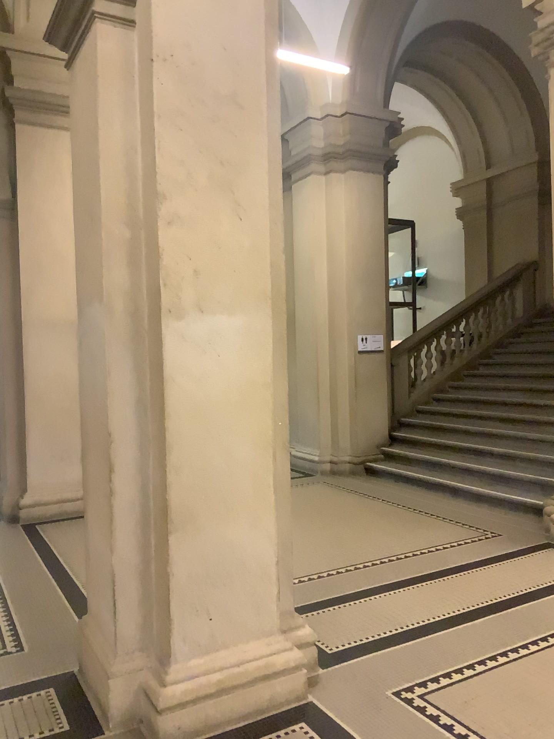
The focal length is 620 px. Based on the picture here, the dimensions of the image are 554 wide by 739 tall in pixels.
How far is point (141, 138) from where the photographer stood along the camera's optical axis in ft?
8.54

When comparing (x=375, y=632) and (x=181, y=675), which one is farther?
(x=375, y=632)

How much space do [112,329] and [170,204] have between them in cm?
59

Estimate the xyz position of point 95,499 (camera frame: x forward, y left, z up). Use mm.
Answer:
(2730, 801, -612)

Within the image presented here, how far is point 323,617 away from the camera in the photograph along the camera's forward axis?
11.7ft

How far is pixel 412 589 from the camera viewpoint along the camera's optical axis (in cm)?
398

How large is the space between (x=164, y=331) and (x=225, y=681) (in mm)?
1514

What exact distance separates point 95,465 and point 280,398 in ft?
3.01

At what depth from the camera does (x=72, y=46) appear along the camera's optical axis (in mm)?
2814

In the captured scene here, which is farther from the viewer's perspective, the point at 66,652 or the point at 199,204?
the point at 66,652

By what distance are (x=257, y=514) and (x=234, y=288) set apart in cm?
103

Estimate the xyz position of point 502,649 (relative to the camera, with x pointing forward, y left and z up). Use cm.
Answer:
(316, -116, -148)

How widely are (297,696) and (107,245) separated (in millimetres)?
2174

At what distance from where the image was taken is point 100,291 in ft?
8.82

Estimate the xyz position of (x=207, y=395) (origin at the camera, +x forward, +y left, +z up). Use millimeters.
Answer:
(2689, 297, -149)

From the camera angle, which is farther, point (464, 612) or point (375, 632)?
point (464, 612)

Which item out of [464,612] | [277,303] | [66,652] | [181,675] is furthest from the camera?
[464,612]

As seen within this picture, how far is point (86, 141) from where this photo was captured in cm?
265

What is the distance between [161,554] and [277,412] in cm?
84

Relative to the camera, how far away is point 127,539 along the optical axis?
8.91ft

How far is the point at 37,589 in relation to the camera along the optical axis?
13.4ft

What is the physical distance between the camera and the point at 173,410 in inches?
103

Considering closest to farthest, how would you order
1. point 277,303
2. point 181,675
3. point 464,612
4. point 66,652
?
1. point 181,675
2. point 277,303
3. point 66,652
4. point 464,612
